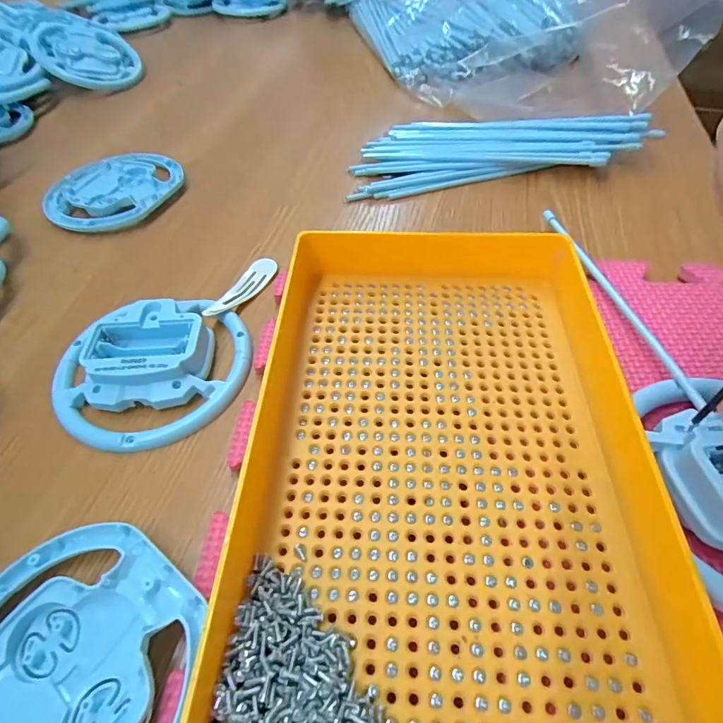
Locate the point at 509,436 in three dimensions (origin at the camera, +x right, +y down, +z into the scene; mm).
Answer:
(65, 33, 192)

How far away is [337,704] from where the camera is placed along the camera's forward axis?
0.132 metres

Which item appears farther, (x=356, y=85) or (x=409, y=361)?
(x=356, y=85)

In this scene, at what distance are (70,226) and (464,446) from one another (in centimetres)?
31.9

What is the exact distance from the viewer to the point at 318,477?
0.603ft

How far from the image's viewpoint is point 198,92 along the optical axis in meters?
0.505

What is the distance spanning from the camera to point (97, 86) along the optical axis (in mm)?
470

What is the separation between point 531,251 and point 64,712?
282mm

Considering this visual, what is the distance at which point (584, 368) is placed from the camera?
21.4 centimetres

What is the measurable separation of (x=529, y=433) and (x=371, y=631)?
0.103 m

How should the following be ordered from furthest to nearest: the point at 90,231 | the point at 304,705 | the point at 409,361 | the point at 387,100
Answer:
the point at 387,100 > the point at 90,231 > the point at 409,361 > the point at 304,705

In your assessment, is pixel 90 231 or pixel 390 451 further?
pixel 90 231

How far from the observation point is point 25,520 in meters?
0.195

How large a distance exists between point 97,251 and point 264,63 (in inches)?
15.50

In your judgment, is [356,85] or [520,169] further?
[356,85]

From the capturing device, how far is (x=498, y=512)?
0.172 m

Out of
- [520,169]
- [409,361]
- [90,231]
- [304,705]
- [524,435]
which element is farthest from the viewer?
[520,169]

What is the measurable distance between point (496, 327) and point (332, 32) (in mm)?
592

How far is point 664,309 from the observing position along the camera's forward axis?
0.250m

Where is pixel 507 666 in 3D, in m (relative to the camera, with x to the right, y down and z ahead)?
(0.047, 0.099, 0.142)

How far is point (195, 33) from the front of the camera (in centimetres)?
59.8

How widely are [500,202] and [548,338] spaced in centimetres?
15.9

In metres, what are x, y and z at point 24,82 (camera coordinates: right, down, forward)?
(-0.338, -0.279, 0.438)
